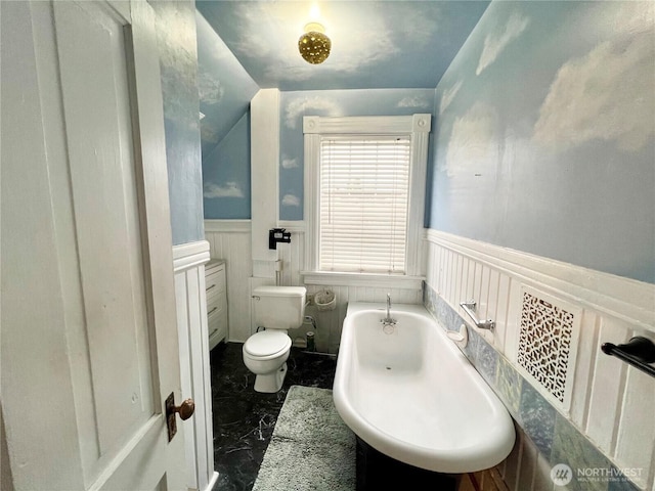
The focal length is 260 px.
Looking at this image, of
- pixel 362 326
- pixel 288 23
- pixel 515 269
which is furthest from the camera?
pixel 362 326

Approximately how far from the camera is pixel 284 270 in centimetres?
246

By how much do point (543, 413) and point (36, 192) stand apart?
4.58 ft

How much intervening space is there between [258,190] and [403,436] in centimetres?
209

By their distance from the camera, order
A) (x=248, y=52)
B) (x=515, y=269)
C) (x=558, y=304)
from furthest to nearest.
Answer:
(x=248, y=52) > (x=515, y=269) > (x=558, y=304)

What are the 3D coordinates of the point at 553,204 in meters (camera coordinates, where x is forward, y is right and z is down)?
(0.86, 0.76, -0.14)

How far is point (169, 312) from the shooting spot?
669 millimetres

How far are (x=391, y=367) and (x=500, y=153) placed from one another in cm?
165

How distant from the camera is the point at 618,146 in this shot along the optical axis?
0.65 m

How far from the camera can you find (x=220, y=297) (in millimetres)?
2469

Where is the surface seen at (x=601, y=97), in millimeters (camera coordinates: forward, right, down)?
(692, 738, -399)

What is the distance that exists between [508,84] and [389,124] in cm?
113

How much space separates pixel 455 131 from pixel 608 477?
1.70 m

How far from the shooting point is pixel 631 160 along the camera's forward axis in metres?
0.62

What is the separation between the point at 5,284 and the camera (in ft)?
1.04

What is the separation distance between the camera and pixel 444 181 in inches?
73.8

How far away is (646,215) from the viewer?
23.0 inches

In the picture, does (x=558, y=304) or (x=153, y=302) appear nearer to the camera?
(x=153, y=302)

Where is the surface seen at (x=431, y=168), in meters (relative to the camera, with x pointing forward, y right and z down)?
(2.17, 0.88, -0.65)

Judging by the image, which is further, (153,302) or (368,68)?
(368,68)

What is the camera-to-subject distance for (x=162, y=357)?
630 mm

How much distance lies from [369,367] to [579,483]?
140 cm

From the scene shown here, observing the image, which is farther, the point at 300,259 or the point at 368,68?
the point at 300,259
